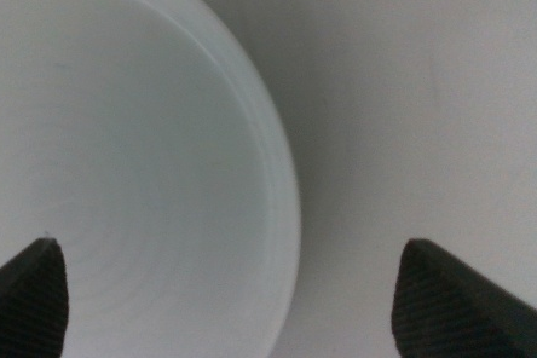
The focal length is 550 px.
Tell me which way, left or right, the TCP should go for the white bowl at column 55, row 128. left
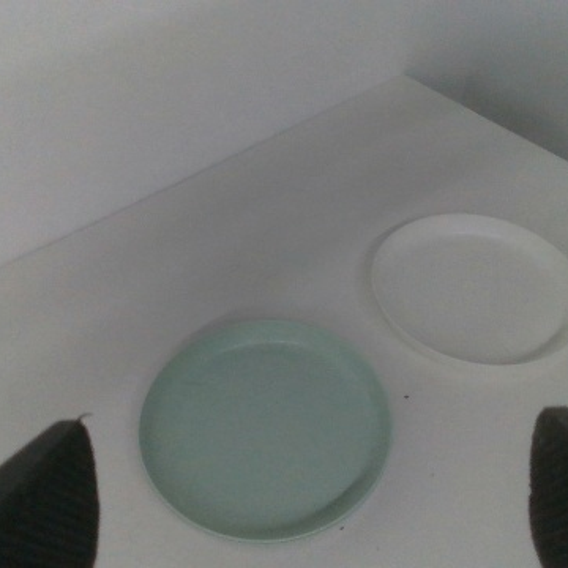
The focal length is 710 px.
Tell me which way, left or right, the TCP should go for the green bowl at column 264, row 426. left
